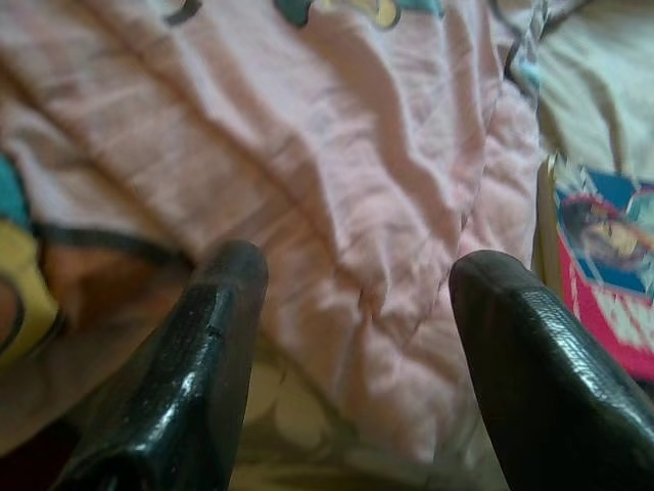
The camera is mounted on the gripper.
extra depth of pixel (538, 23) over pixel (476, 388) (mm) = 269
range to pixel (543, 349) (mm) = 62
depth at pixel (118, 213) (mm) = 182
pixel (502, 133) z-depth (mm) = 296
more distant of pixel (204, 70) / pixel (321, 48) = pixel (321, 48)
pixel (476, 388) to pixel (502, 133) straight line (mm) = 253
